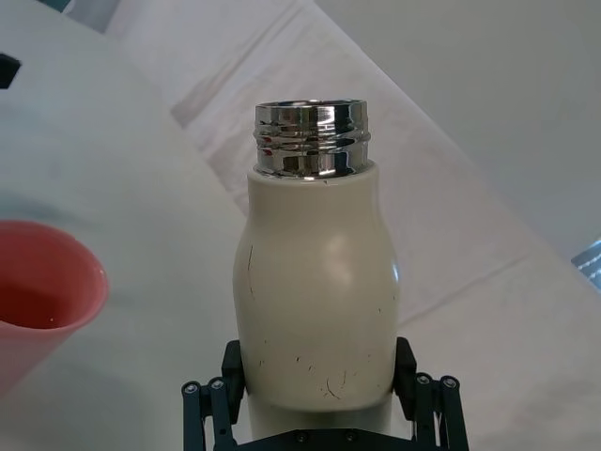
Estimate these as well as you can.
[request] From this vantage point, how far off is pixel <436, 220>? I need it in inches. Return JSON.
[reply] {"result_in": 21}
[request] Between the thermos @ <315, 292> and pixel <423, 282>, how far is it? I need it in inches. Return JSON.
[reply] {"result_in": 18}
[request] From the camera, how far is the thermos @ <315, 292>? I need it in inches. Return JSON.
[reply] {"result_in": 5}
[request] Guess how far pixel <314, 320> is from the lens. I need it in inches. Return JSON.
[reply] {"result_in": 5}
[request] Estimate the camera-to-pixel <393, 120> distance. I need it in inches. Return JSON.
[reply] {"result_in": 22}
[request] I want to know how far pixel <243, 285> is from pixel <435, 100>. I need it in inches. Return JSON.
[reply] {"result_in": 30}
